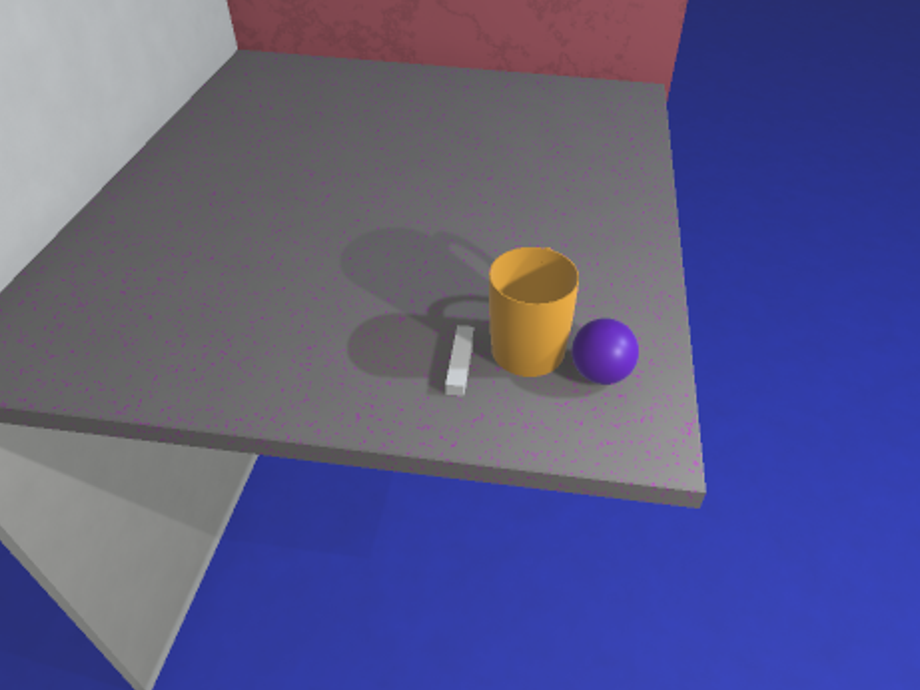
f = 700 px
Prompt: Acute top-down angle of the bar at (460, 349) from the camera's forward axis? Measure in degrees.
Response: about 8°

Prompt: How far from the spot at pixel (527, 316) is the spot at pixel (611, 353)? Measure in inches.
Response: about 3.5in

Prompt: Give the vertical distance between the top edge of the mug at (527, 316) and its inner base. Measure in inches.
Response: about 3.9in

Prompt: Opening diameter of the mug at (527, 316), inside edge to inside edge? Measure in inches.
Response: about 3.3in

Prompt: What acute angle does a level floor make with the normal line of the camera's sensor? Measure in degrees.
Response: about 45°

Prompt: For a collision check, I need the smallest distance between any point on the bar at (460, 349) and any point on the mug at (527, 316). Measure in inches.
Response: about 0.8in

